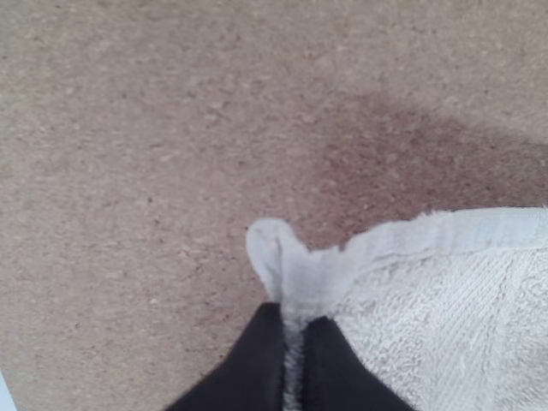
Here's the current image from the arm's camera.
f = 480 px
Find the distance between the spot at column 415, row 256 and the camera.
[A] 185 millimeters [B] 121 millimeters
B
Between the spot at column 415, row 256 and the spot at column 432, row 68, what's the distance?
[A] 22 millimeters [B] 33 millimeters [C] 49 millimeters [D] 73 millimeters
C
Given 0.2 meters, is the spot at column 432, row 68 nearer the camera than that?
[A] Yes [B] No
A
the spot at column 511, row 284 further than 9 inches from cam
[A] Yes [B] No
B
